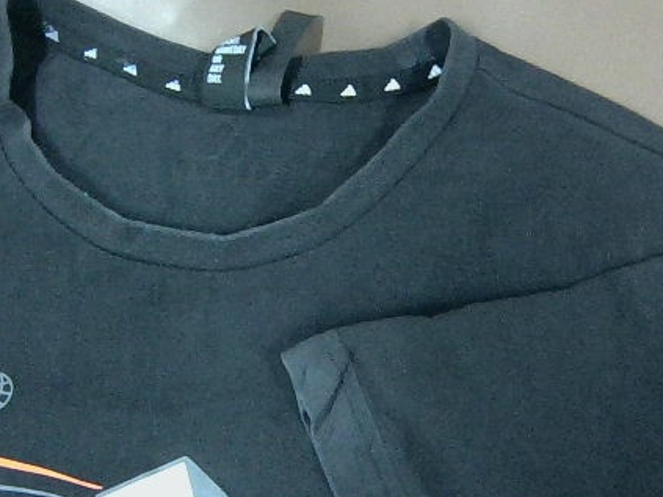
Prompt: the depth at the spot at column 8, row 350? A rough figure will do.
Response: 11 inches

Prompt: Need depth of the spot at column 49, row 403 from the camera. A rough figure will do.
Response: 10 inches

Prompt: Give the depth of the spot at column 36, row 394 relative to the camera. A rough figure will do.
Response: 10 inches

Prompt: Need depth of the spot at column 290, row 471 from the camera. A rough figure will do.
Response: 10 inches

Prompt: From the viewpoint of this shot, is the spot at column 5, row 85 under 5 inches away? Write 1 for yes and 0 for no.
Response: 0

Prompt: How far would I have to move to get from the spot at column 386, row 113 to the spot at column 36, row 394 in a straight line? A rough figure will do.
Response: 7 inches

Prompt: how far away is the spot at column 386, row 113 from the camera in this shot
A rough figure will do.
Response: 12 inches

